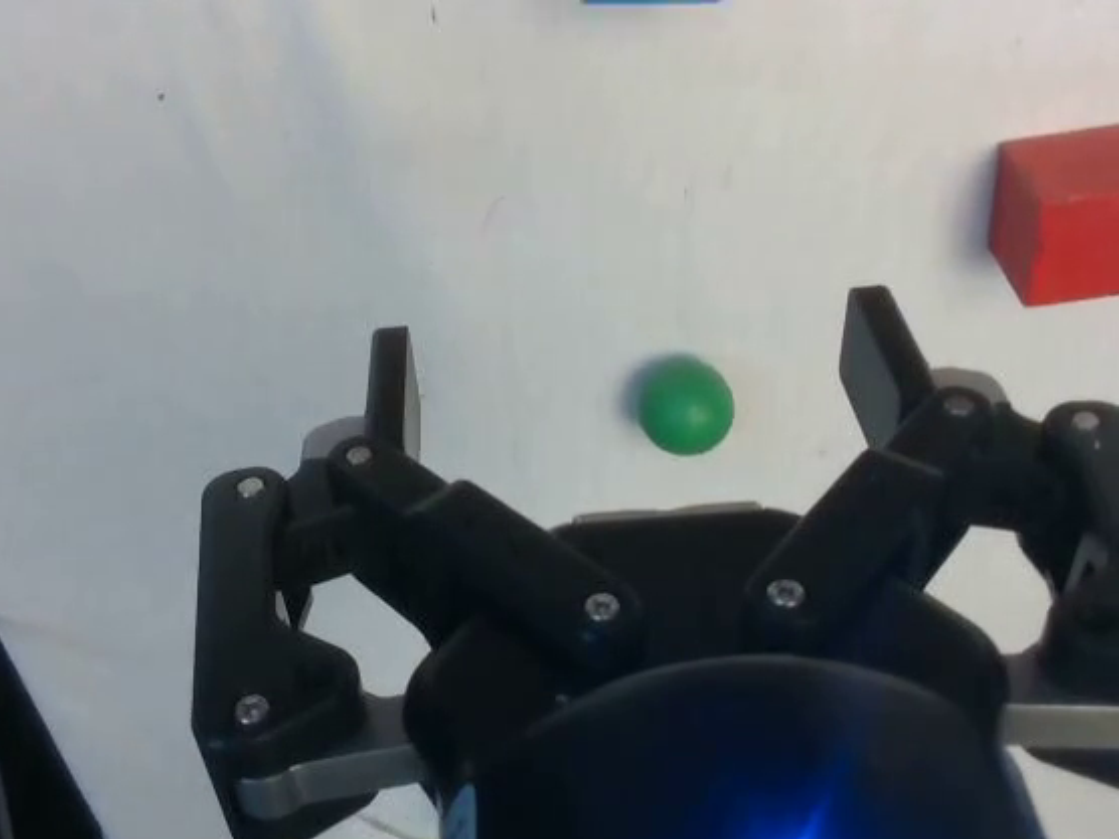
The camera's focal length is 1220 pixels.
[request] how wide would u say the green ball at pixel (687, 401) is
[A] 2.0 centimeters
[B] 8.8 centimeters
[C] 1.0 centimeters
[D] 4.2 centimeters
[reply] D
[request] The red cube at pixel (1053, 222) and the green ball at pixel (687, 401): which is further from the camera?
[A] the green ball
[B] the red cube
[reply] A
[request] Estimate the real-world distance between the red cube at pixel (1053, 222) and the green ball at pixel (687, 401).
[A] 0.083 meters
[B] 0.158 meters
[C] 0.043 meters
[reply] B
